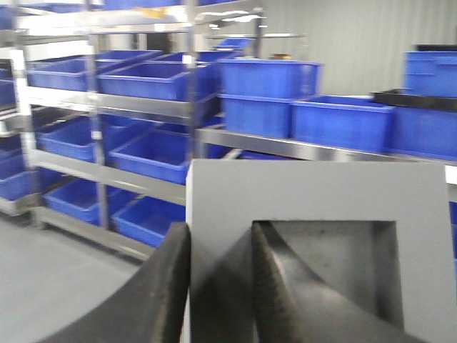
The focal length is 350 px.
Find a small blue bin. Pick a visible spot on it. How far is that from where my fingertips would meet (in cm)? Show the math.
Where the fingertips would meet: at (221, 245), depth ≈ 12.0 cm
Small blue bin: at (345, 121), depth ≈ 131.8 cm
Ahead = object depth − fingertip depth = 131.8 − 12.0 = 119.8 cm
Right of the fingertips ≈ 46.2 cm
Down from the fingertips ≈ -16.4 cm
Total distance = √(ahead² + right² + down²) = √(119.8² + 46.2² + (-16.4)²) = 129.4 cm
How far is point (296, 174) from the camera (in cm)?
12.1
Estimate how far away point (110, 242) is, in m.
1.84
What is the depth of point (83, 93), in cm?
200.8
